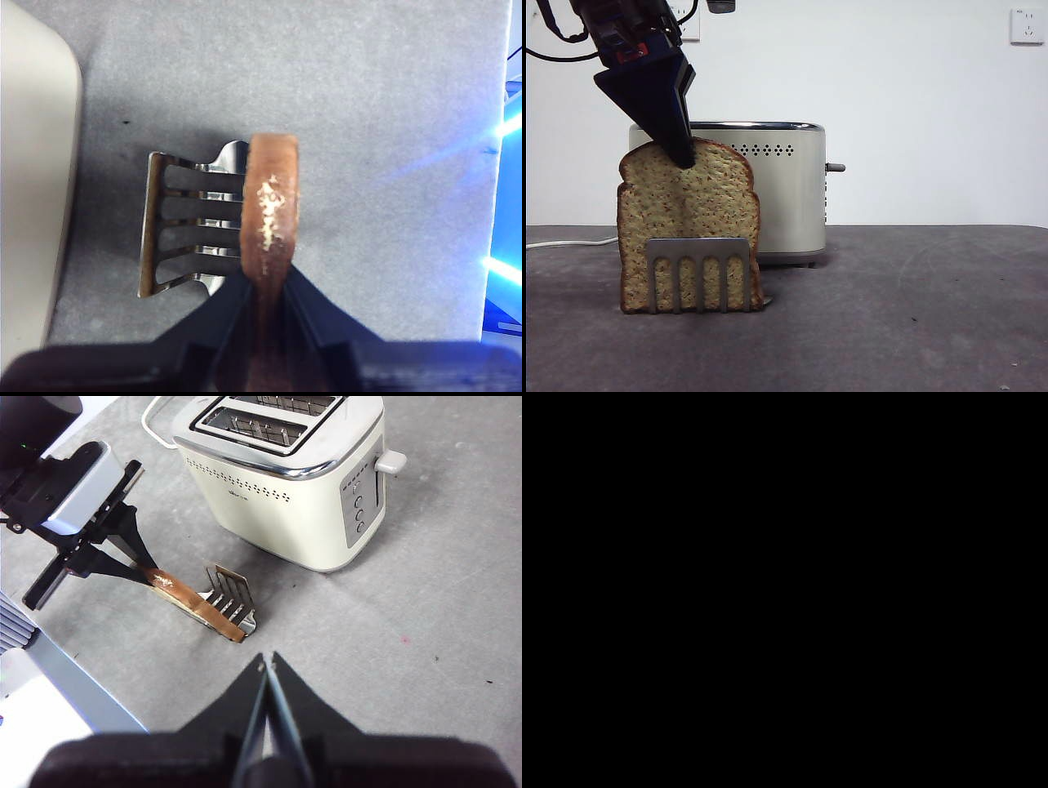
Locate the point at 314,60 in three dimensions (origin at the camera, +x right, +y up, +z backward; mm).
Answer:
(32, 95, -258)

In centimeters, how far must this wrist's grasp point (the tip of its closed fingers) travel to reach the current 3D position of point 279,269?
2.7

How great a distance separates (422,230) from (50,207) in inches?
9.48

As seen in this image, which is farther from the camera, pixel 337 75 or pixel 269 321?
pixel 337 75

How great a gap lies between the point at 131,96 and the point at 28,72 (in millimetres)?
73

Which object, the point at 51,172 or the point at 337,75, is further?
the point at 337,75

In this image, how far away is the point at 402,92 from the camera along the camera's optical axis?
0.252 m

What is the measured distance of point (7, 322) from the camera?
211 millimetres

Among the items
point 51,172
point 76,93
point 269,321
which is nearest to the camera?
point 269,321

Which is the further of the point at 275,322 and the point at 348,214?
the point at 348,214

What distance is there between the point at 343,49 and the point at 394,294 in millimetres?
170

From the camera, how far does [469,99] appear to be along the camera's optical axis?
0.247 m

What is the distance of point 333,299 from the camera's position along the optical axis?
0.256m

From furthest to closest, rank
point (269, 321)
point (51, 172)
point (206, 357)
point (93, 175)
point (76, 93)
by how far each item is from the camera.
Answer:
point (93, 175), point (76, 93), point (51, 172), point (269, 321), point (206, 357)

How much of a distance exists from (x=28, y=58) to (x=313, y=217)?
0.194m

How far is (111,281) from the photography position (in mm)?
271

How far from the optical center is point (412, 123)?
0.251 meters

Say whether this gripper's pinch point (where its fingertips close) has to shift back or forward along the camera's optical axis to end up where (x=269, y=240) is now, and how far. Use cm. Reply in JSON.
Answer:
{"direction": "back", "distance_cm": 2.9}

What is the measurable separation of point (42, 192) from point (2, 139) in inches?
1.72

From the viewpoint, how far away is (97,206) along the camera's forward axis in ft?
0.894

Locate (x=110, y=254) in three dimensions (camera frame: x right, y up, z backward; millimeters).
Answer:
(-114, -42, -271)

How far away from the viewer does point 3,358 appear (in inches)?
8.43

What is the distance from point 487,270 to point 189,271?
0.664 ft

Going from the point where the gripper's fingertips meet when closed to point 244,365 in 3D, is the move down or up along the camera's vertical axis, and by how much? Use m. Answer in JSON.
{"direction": "down", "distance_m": 0.023}

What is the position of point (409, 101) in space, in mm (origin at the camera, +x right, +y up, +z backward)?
(96, 64, -251)

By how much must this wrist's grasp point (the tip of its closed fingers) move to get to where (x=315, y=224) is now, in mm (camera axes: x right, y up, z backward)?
(33, 7, -124)

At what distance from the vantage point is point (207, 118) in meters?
0.265
